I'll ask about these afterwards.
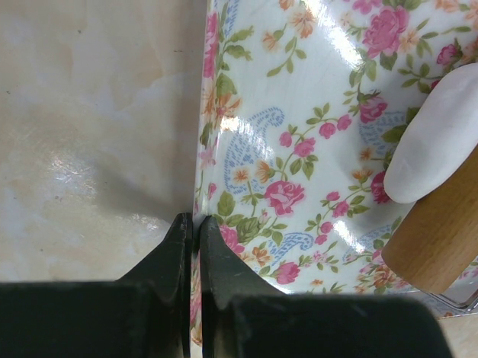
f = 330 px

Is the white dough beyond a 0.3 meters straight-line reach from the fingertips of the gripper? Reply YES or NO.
NO
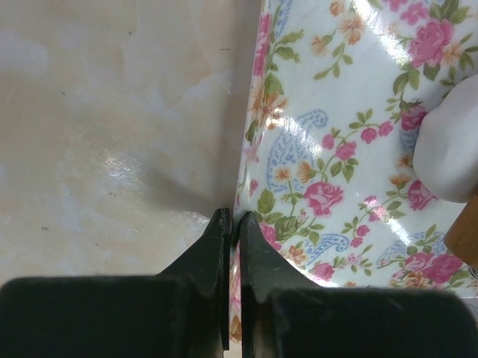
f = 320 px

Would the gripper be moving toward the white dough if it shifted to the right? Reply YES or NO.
YES
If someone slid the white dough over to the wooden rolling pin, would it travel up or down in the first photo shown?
Down
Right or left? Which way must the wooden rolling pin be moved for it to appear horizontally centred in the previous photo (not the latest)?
Left
